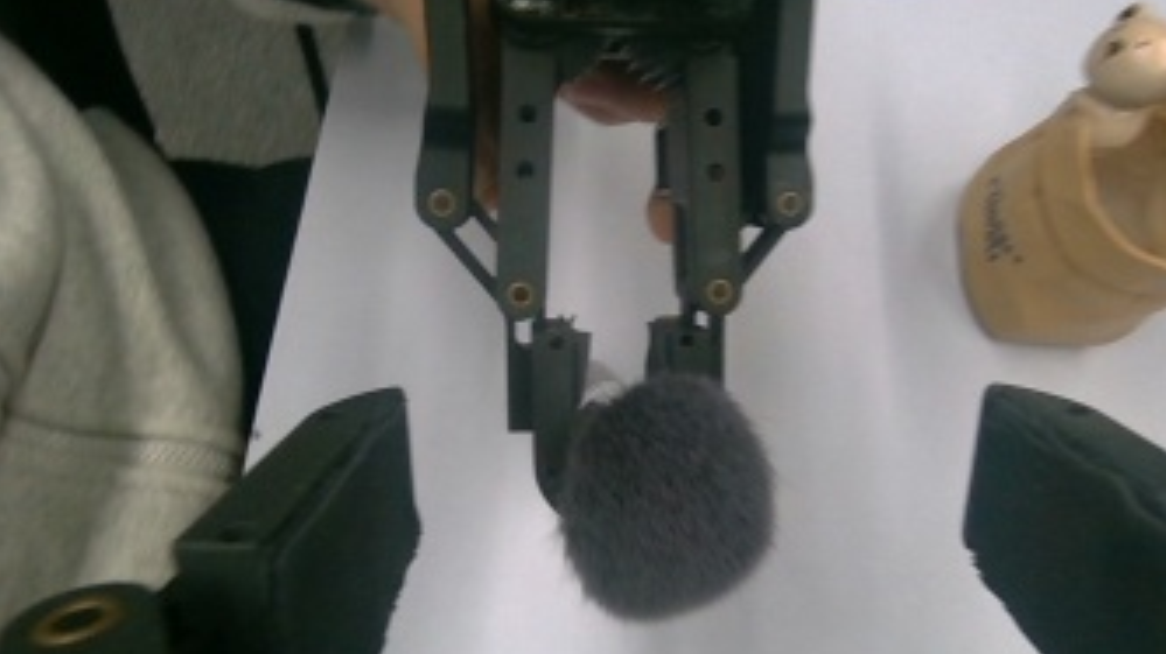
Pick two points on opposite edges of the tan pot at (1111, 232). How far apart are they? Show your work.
Physical span ≈ 7.4 cm
Edge pixels: (1057, 110), (1161, 309)
Span in the image = √((1161 - 1057)² + (309 - 110)²) = 225 px
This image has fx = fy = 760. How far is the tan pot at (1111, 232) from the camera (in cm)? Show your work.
Distance from the camera = focal length · physical span / span in the image = 760 · 7.4 / 225 = 25.0 cm
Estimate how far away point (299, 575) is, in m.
0.066
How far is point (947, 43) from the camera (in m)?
0.345
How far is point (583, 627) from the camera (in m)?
0.253
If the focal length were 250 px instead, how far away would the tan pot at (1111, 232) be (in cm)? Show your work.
Distance from the camera = focal length · physical span / span in the image = 250 · 7.4 / 225 = 8.2 cm
